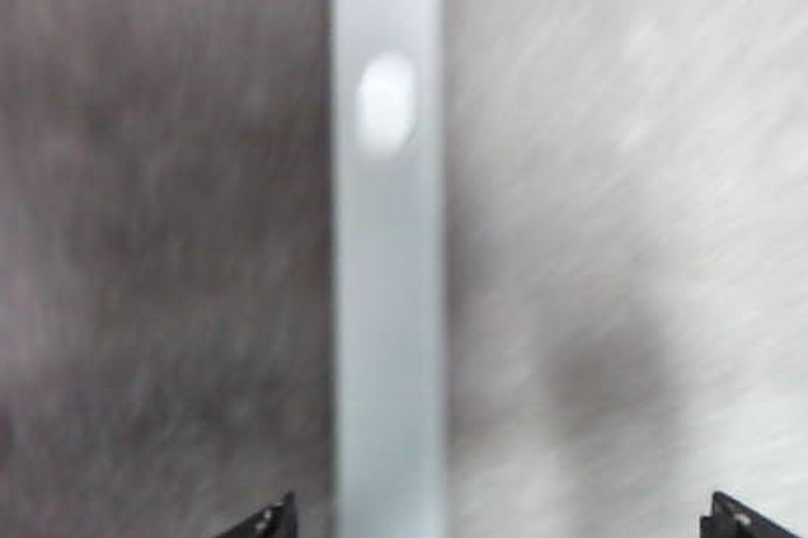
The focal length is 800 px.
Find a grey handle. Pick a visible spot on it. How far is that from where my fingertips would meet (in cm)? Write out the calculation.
Where the fingertips would meet: at (501, 522), depth ~ 13.3 cm
Grey handle: at (387, 362), depth ~ 15.8 cm
Forward = object depth - fingertip depth = 15.8 - 13.3 = 2.5 cm
Right of the fingertips ~ -2.3 cm
Down from the fingertips ~ -2.7 cm
Distance = sqrt(forward**2 + right**2 + down**2) = sqrt(2.5**2 + (-2.3)**2 + (-2.7)**2) = 4.3 cm
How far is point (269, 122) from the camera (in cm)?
15.5
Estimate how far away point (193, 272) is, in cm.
14.7
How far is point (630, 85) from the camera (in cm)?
18.7
